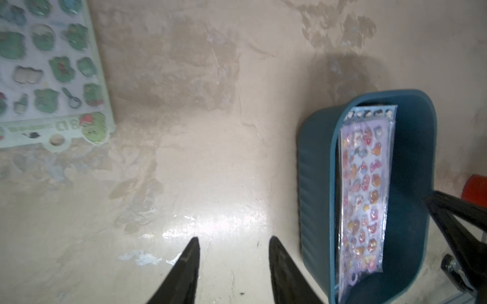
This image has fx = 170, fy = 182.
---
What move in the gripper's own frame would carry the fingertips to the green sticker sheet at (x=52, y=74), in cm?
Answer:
15.1 to the left; 7.5 up; 8.9 forward
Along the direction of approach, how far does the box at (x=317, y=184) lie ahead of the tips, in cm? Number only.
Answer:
9.0
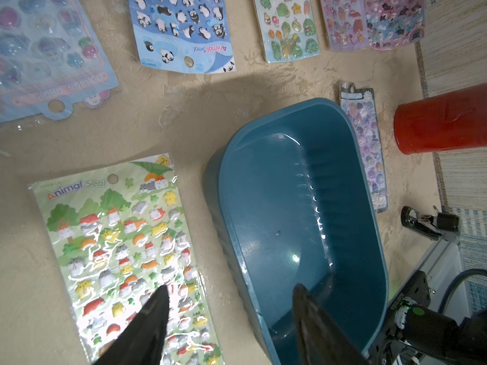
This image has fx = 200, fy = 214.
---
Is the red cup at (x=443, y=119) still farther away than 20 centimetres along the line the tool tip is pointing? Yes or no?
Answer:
Yes
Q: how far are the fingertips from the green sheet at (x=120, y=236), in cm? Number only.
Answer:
11.9
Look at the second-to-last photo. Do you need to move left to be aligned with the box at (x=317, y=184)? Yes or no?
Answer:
No
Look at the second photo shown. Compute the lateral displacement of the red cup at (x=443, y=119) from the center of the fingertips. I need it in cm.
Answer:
32.5 to the right
